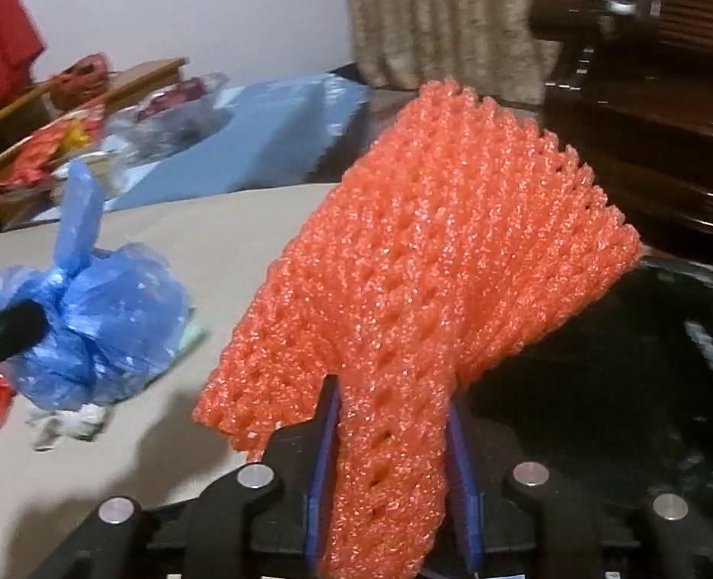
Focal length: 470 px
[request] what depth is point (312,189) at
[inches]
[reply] 21.3 inches
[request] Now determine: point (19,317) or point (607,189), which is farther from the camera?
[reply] point (607,189)
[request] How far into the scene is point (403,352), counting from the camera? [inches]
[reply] 4.1 inches
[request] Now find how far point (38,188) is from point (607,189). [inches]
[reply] 51.0 inches
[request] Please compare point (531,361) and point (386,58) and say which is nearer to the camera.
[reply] point (531,361)
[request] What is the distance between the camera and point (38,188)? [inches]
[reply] 27.3 inches
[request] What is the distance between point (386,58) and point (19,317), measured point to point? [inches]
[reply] 101.0 inches
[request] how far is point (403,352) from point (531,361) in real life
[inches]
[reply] 10.1 inches
